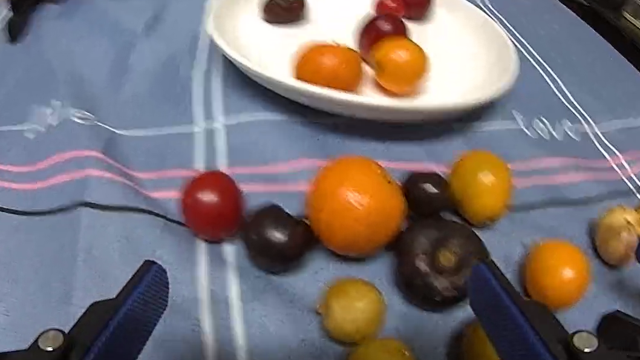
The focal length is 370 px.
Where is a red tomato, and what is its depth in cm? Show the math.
Pixel: (212, 206)
Opposite edges: (209, 171), (215, 242)
Apparent size = sqrt((215 - 209)^2 + (242 - 171)^2) = 71 px
Physical size: about 3.3 cm
Distance = focal length * physical size / apparent size = 370 * 3.3 / 71 = 17.2 cm
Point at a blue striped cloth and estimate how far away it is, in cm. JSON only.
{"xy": [14, 111], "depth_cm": 21.7}
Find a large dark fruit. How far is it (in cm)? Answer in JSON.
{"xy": [438, 259], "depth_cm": 15.3}
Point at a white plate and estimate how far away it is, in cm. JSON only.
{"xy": [487, 74], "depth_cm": 27.2}
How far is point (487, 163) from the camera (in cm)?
18.1
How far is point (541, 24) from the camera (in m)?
0.378
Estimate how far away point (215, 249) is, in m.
0.168
